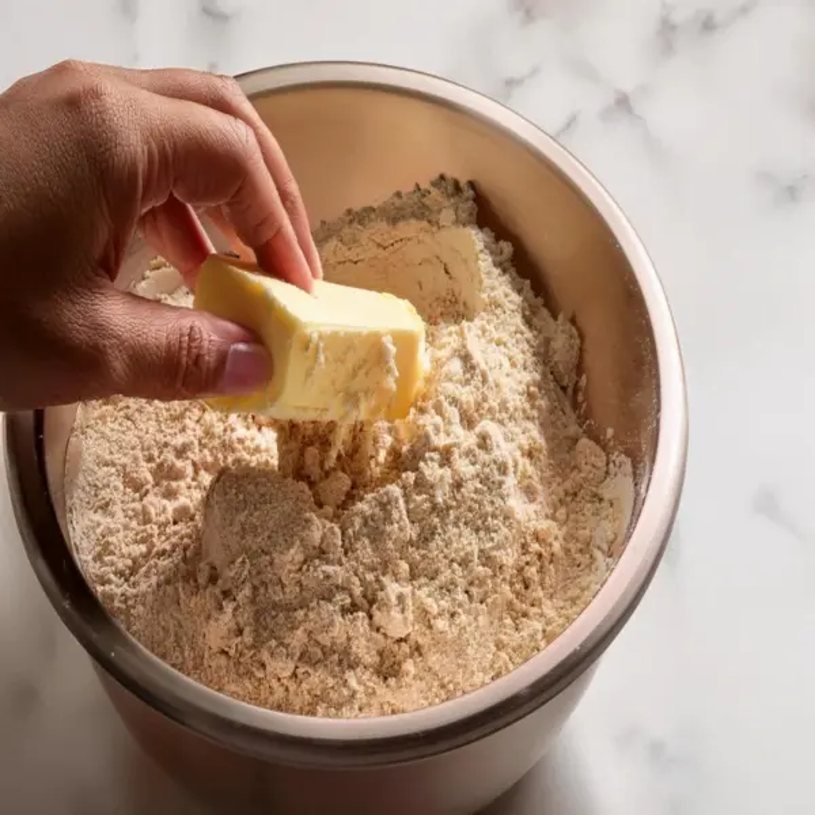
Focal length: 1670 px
> i need the depth for the pat of butter
Measure in centimetres.
47.0
> i need the depth for the point at 285,620
Measure in centimetres.
48.2
> i need the depth for the point at 345,269
Measure in centimetres.
58.7
> i need the depth for the point at 82,385
Measure in centimetres.
44.0
> i need the depth for the point at 78,290
Measure in centimetres.
44.1
> How far do you reckon the pat of butter seen at 319,345 is from the point at 285,620? Measure in centimetres.
8.1
